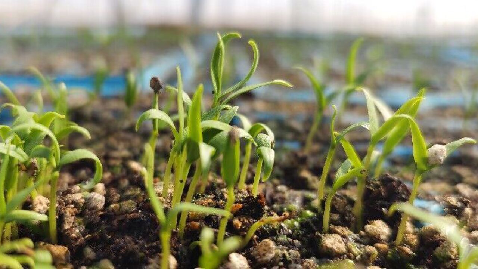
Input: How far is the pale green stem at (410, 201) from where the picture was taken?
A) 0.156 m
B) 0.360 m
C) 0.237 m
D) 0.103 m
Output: A
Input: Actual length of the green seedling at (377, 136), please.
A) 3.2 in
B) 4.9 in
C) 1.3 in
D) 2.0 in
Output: C
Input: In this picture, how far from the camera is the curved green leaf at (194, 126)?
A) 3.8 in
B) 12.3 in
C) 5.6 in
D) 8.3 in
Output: C
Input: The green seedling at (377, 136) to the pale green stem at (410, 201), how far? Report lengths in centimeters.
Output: 1.6 cm.
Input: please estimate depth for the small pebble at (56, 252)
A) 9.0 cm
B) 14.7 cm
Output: B
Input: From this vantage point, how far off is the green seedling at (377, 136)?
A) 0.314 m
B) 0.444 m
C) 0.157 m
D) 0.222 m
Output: C
